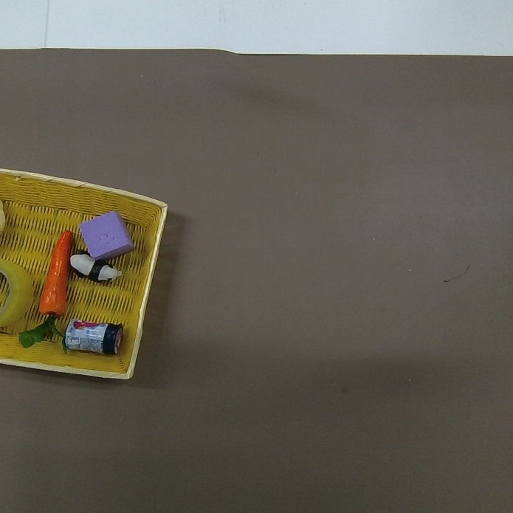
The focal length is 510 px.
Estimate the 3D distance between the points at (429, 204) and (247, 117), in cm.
36.0
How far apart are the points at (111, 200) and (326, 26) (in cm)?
50.9
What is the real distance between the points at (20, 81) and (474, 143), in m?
0.83
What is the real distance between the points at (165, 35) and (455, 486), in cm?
93.5
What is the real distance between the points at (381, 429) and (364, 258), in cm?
28.9
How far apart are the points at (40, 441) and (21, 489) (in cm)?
7.8
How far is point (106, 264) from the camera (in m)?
0.83
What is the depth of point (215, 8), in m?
0.95
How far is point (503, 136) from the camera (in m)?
0.91
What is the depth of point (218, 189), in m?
0.89
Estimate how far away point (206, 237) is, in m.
0.88
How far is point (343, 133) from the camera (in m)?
0.91
